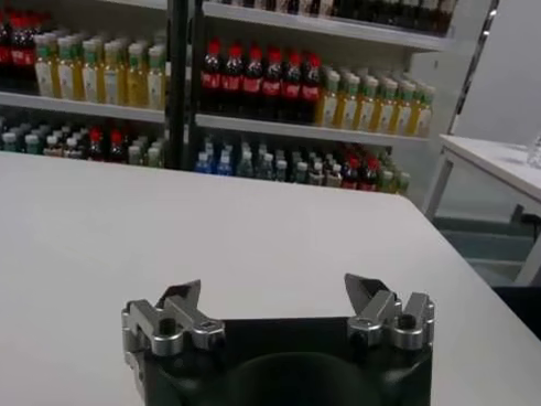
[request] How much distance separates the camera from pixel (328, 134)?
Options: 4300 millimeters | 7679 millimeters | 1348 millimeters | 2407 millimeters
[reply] 1348 millimeters
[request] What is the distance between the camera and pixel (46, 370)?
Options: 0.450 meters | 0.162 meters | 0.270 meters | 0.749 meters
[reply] 0.270 meters
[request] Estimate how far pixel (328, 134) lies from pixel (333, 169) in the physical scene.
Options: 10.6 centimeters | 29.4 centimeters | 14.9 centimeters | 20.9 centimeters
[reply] 14.9 centimeters
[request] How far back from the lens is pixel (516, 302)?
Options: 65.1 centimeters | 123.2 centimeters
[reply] 65.1 centimeters
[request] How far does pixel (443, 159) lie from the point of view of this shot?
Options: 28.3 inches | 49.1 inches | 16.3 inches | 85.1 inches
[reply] 49.1 inches
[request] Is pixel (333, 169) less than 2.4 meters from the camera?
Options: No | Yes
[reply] Yes
